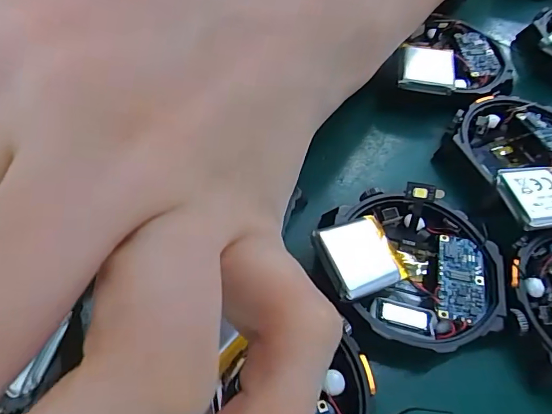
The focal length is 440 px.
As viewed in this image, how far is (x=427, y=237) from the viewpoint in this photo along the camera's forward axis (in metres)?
0.134

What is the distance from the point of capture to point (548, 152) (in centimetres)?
15.5

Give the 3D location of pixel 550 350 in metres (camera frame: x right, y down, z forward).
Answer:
(0.072, 0.037, 0.113)

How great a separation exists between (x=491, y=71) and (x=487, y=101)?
18 millimetres

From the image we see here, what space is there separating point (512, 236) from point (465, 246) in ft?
0.056

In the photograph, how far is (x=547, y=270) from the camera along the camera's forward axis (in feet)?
0.423

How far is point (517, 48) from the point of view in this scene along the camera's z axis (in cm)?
20.3

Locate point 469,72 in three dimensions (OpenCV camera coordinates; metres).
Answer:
(0.080, -0.054, 0.175)

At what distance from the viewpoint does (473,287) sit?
12.1 centimetres

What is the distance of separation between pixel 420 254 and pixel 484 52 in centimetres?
10.2

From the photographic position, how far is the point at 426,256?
0.131 m

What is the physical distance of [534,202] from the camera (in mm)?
130

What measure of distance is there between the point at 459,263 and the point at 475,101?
0.072 m

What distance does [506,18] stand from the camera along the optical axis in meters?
0.217

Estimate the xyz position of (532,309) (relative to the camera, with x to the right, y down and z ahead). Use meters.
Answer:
(0.071, 0.028, 0.119)

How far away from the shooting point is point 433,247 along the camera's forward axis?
0.432 ft
